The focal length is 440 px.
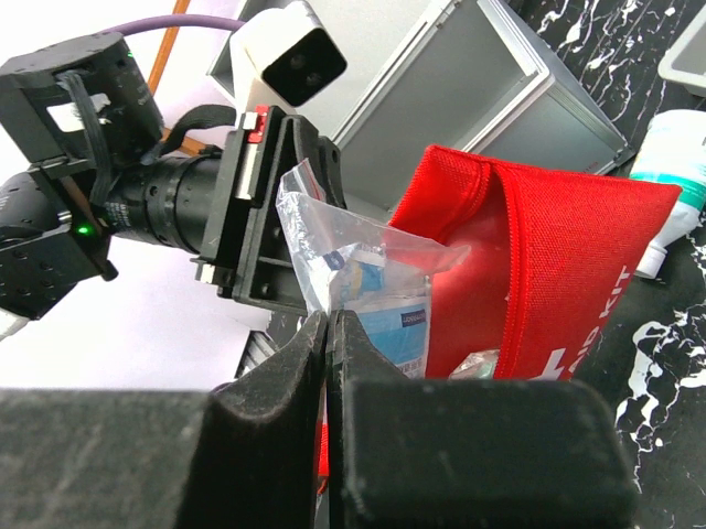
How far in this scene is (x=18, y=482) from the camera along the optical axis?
0.095ft

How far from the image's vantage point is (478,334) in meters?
0.218

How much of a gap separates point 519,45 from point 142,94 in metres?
0.235

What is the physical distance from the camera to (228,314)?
0.779 m

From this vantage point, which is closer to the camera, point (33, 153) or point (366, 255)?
point (366, 255)

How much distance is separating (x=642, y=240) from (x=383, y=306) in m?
0.127

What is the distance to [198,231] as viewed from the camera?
23.9 cm

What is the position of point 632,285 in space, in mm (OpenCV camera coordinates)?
(192, 12, 297)

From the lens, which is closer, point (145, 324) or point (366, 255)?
point (366, 255)

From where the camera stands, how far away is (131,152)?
238 mm

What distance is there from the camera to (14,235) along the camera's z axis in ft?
0.769

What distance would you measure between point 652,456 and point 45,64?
0.393 m

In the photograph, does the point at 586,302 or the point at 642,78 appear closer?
the point at 586,302

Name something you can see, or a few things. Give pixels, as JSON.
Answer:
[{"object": "clear packet", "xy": [381, 291]}]

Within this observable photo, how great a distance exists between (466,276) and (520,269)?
4.1 centimetres

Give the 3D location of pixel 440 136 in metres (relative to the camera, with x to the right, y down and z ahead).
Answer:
(0.094, -0.144, 0.469)

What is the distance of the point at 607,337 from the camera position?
0.301 metres

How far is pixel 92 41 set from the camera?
213 millimetres
